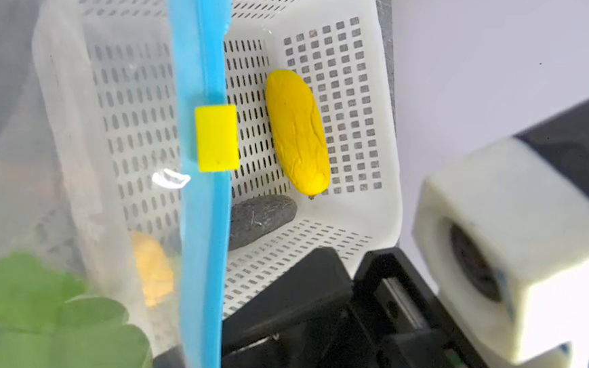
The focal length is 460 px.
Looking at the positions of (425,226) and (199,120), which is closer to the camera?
(199,120)

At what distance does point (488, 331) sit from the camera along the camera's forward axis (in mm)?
103

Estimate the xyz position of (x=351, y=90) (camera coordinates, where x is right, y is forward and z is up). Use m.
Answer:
(0.052, 0.485, 0.088)

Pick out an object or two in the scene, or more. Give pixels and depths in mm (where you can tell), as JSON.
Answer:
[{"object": "yellow slider", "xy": [217, 138]}, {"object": "zipper", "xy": [203, 260], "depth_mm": 91}]

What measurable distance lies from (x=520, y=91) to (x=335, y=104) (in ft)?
1.276

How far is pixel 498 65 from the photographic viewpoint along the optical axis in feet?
2.521

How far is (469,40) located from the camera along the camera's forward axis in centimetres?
78.7

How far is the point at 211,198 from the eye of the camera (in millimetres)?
92

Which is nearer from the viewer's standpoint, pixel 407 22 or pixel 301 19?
pixel 301 19

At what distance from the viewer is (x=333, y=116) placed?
496 millimetres

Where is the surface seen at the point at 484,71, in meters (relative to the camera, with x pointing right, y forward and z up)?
(0.280, 0.777, 0.160)

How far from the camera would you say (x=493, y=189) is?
3.86 inches

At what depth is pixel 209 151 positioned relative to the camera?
0.090 m

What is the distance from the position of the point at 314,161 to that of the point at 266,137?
5.5 cm

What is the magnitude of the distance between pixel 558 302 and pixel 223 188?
0.207ft

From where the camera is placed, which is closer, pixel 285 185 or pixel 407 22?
pixel 285 185

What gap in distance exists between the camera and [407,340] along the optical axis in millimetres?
154

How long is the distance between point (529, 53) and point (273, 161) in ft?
1.525
